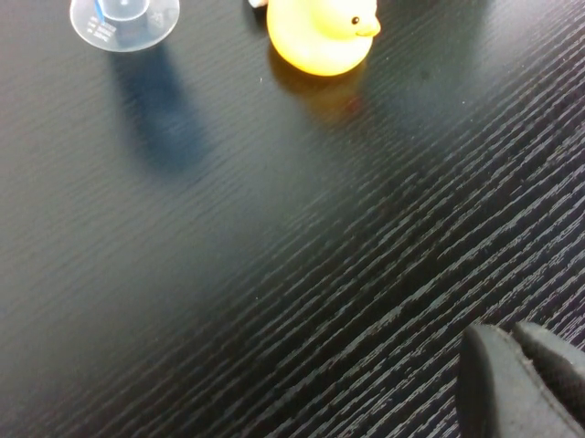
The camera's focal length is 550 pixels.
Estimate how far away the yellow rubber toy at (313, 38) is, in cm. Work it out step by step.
True size ≈ 4.4 cm
Edges: (271, 38), (372, 38)
Apparent size = 372 - 271 = 101 px
Depth = focal length · true size / apparent size = 550 · 4.4 / 101 = 24.0 cm
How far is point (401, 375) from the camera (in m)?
0.20
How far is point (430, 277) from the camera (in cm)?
21.3
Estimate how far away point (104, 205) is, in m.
0.22
